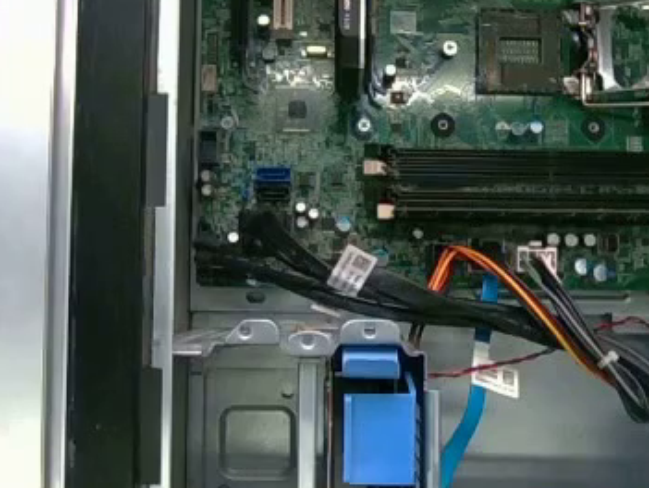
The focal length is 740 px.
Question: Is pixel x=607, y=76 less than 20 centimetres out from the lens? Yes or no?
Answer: No

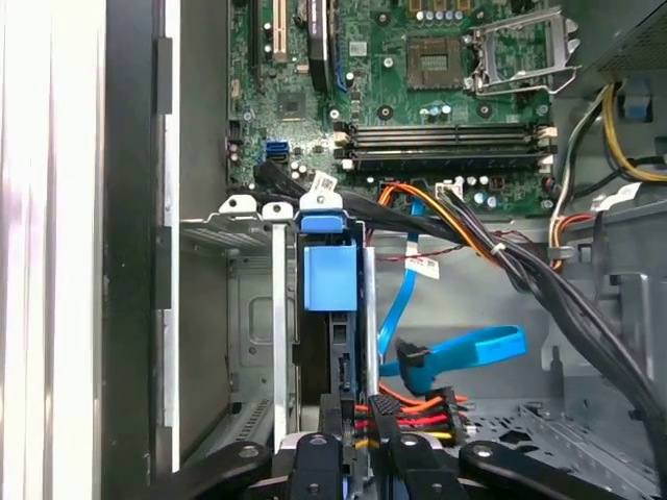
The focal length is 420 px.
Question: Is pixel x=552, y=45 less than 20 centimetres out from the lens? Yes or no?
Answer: No

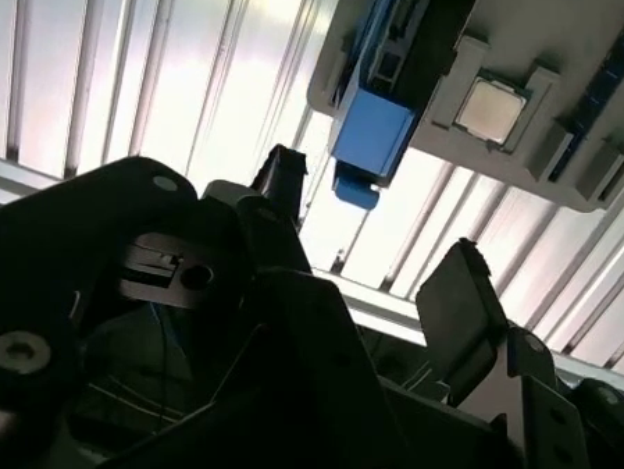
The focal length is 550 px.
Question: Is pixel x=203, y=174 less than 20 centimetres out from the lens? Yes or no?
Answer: No

